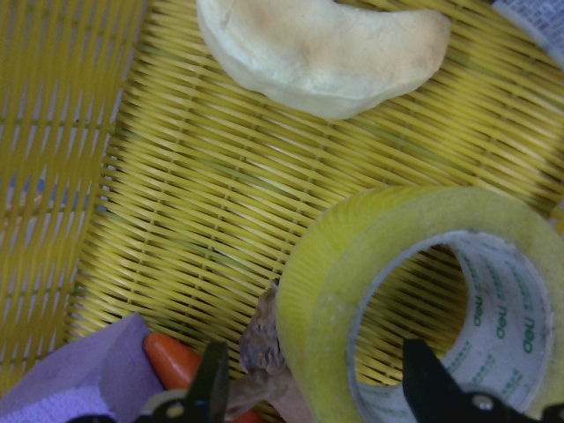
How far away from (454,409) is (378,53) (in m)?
0.124

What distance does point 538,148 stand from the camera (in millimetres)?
184

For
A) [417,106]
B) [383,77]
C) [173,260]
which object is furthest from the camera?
[173,260]

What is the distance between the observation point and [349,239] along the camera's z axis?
13.6cm

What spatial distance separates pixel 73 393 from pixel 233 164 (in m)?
0.118

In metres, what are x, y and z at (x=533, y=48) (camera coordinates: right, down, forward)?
(0.108, -0.071, 0.176)

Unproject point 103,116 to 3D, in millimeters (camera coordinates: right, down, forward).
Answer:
(-88, -47, 200)

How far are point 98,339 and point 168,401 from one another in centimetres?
10.8

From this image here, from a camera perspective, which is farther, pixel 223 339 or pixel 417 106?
pixel 223 339

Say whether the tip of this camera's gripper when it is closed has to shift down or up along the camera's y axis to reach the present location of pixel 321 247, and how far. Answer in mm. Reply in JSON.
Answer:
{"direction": "up", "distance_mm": 45}

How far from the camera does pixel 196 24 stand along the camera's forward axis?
0.191 m

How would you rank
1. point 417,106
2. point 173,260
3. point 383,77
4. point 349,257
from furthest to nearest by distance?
1. point 173,260
2. point 417,106
3. point 383,77
4. point 349,257

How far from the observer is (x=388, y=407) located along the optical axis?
165 millimetres

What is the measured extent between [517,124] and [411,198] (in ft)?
0.284

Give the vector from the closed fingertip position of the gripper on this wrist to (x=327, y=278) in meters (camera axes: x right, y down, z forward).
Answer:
(0.002, -0.036, -0.026)

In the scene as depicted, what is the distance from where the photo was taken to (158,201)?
209mm

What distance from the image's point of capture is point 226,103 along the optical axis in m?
0.195

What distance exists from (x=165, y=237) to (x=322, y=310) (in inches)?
4.30

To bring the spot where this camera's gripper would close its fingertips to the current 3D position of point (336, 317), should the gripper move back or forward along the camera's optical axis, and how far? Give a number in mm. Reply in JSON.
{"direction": "back", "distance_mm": 26}

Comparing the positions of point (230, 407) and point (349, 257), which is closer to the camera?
point (349, 257)

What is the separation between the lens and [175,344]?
209mm

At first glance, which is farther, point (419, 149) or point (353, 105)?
point (419, 149)

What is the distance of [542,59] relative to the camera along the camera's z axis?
0.578 ft

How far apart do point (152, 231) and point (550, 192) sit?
0.193m

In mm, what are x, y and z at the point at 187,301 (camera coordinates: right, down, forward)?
(-51, 47, 215)

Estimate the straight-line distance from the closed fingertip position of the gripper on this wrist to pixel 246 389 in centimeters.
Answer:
3.8

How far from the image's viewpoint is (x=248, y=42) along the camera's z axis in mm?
147
